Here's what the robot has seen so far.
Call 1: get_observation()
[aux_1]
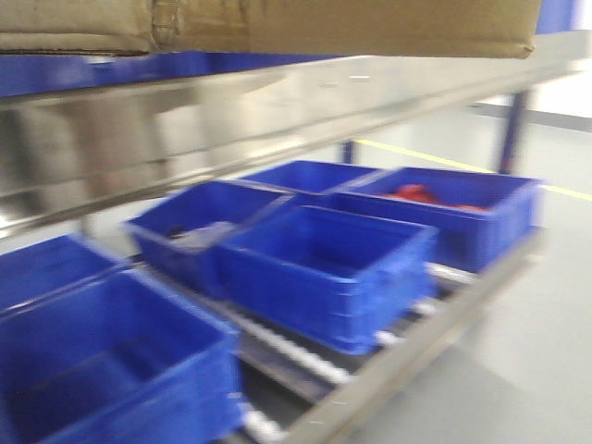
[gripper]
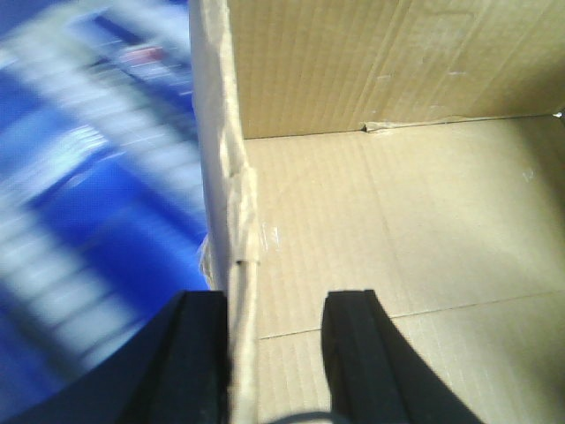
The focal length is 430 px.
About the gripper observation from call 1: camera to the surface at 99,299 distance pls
34.5 cm
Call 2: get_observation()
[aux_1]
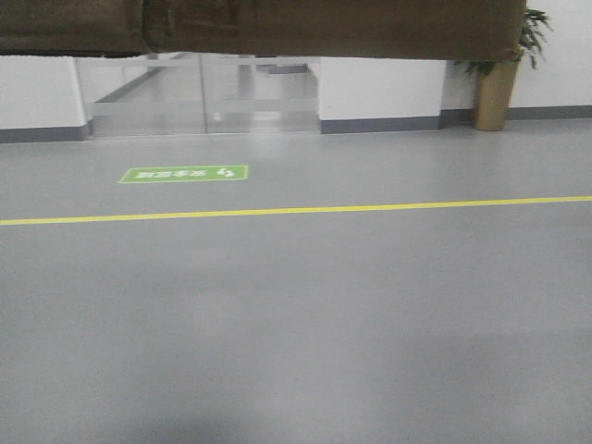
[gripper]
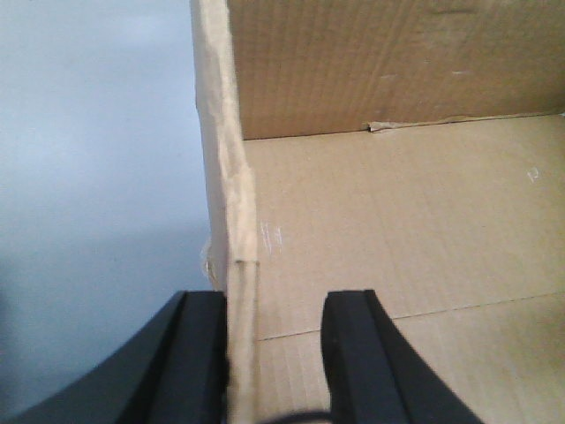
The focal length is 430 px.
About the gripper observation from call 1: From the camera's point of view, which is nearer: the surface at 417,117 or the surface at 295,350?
the surface at 295,350
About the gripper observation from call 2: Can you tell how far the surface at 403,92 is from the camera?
31.7 cm
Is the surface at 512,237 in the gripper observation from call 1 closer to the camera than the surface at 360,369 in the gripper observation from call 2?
no
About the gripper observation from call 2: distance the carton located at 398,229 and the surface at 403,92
9.9 cm
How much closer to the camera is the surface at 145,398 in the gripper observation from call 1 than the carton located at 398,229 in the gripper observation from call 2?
24.6 cm
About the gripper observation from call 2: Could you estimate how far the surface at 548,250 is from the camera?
31.8 cm
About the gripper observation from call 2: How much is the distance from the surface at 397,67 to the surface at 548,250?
17.2 cm
